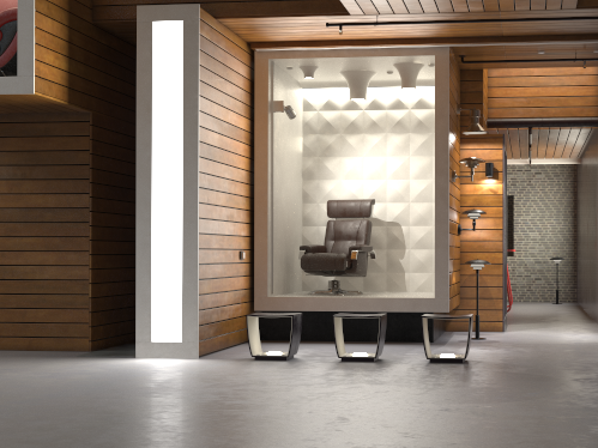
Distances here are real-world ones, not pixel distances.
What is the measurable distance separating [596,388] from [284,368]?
2.57 m

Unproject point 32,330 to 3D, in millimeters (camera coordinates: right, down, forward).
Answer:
(-2470, 994, 10157)

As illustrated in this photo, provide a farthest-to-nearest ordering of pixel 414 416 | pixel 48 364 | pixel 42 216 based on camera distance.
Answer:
pixel 42 216
pixel 48 364
pixel 414 416

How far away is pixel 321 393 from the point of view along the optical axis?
6930 millimetres

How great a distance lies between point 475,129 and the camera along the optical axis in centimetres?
1166

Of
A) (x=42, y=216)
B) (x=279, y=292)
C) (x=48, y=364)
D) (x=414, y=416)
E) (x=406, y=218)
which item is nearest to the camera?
(x=414, y=416)

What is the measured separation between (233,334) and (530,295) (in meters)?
10.6

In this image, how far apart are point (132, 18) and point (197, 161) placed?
1.65 m

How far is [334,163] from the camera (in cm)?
1257

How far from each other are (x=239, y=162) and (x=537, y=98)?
477 cm

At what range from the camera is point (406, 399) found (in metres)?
6.60

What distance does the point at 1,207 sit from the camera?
33.7 ft

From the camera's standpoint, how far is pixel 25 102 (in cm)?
949

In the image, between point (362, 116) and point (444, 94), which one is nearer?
point (444, 94)

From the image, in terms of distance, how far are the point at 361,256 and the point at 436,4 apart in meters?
3.33

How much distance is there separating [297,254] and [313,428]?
6.87 meters

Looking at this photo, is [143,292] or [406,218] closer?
[143,292]

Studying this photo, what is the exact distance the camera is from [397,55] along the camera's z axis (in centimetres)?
1076

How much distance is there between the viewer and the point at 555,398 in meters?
6.58

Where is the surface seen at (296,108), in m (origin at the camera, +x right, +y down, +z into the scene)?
(-0.02, -1.33, 12.35)

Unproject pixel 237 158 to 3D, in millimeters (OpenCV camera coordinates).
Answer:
(-594, -641, 10573)

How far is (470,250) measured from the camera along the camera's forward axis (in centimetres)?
1226

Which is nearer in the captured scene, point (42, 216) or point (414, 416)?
point (414, 416)
